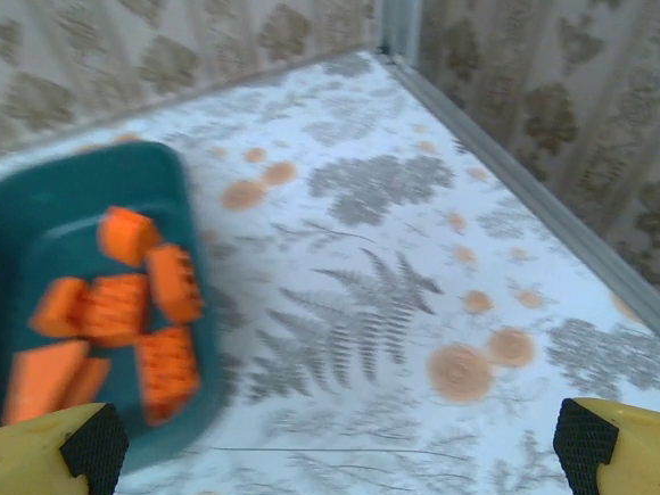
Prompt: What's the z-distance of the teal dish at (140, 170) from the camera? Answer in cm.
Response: 36.2 cm.

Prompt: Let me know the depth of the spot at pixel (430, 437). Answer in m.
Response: 0.263 m.

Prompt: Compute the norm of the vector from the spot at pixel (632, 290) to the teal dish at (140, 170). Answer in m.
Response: 0.395 m.

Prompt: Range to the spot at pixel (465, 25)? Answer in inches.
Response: 18.5 in.

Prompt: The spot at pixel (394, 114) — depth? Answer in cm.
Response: 46.2 cm.

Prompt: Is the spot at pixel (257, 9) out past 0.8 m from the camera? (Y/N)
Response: N.

